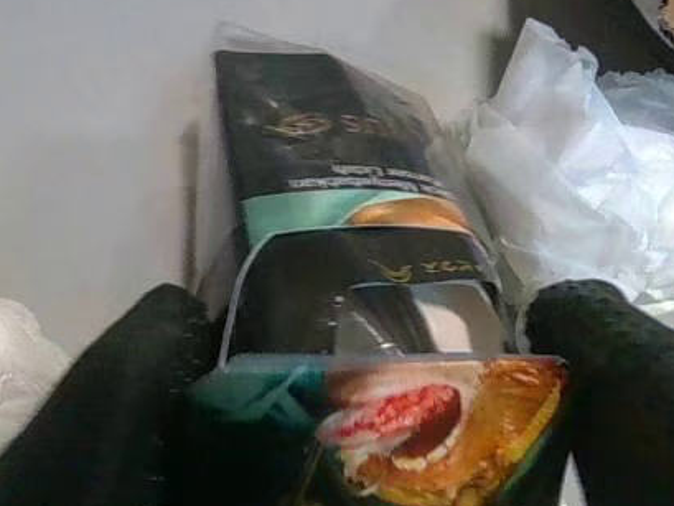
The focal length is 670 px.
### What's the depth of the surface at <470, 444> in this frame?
Around 81 mm.

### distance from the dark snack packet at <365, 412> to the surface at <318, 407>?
Around 6 mm.

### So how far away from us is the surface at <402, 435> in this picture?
Around 77 mm.

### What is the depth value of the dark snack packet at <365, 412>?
Around 76 mm.

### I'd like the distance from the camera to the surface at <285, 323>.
Around 90 mm.

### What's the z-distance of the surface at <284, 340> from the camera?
Around 88 mm.

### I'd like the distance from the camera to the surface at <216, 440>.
Around 72 mm.

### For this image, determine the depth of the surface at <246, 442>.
Around 73 mm.

